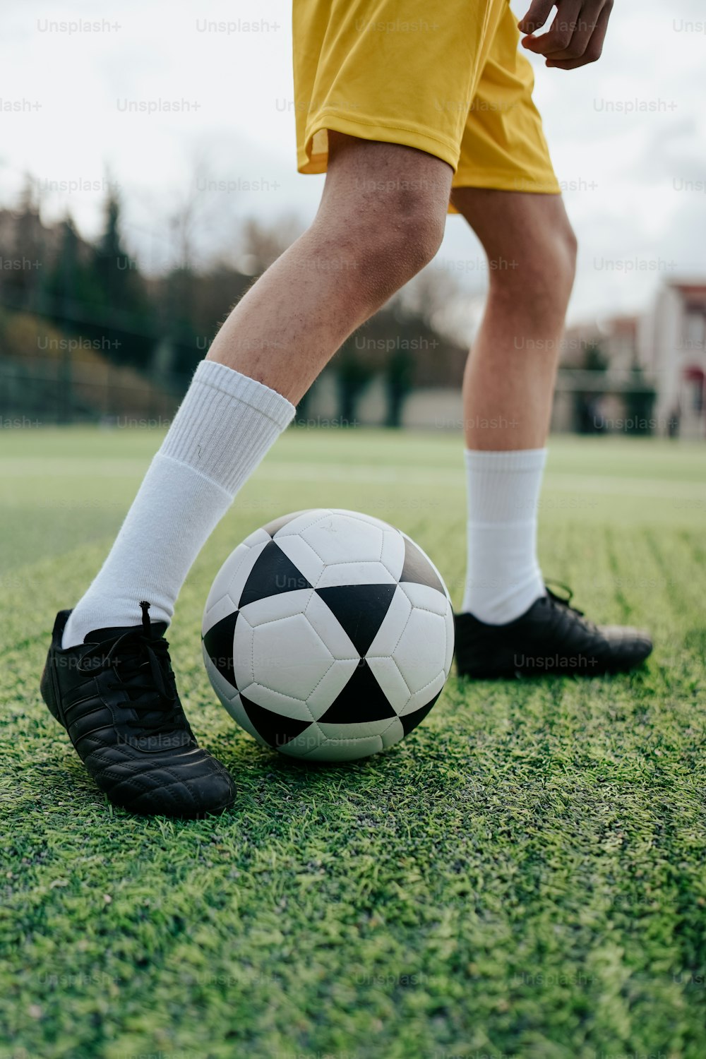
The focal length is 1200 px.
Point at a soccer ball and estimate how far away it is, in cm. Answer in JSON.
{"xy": [327, 635], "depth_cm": 105.3}
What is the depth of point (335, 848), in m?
0.906
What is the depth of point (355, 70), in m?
1.011
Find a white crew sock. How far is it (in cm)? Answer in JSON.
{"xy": [183, 498], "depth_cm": 101.8}
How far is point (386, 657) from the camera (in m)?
1.068
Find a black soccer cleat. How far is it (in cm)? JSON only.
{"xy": [131, 721], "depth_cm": 101.0}
